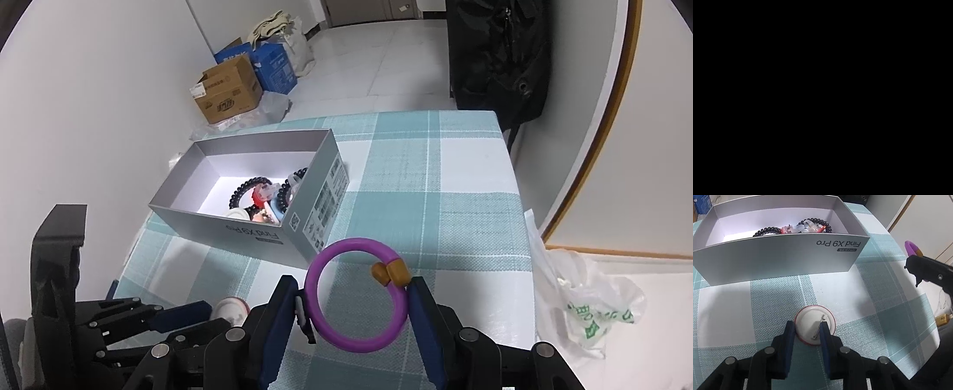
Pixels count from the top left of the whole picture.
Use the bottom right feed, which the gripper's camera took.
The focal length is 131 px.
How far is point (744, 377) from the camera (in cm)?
6.4
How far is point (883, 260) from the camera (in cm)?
18.6
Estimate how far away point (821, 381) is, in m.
0.10
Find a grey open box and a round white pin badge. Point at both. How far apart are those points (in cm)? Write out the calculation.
Grey open box: pixel (773, 260), depth ≈ 11.9 cm
Round white pin badge: pixel (809, 321), depth ≈ 12.7 cm
Gap in the image plane ≈ 6.9 cm
Depth gap = 12.7 − 11.9 = 0.8 cm
Total distance = √(gap in the image plane² + depth gap²) = √(6.9² + 0.8²) = 6.9 cm
